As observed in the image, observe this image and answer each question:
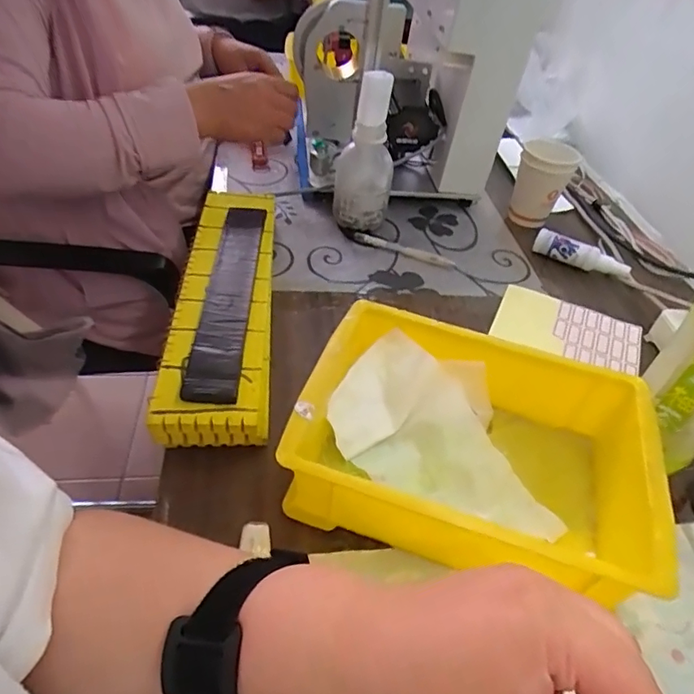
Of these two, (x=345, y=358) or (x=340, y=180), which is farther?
(x=340, y=180)

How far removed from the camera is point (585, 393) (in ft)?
1.377

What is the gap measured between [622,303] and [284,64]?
89.7 cm

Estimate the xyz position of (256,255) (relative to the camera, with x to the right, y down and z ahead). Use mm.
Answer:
(-93, -94, 532)

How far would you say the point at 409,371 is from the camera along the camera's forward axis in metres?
0.428

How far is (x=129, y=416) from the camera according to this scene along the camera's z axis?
1322 mm

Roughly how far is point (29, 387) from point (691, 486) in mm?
851

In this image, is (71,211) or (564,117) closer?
(71,211)

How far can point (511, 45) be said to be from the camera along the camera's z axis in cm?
59.1

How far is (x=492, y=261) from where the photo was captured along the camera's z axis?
2.127 feet

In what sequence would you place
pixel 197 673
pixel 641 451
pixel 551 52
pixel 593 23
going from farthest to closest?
pixel 551 52 > pixel 593 23 > pixel 641 451 > pixel 197 673

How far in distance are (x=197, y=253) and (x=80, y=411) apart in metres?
0.981

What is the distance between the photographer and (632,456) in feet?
1.179

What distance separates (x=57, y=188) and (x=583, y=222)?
707 mm

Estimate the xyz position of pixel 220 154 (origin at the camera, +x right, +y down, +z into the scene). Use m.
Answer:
(-0.201, -0.305, 0.819)

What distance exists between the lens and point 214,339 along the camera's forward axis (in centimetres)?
43.7

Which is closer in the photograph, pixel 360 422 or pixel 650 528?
pixel 650 528

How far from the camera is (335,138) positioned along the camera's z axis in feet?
2.620

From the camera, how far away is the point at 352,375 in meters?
0.414

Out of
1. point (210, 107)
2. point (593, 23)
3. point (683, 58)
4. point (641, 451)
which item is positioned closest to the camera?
point (641, 451)

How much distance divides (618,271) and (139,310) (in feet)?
2.090

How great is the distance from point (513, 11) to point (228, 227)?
0.391 m

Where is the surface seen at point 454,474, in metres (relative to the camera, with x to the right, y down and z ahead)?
(0.083, 0.098, 0.397)
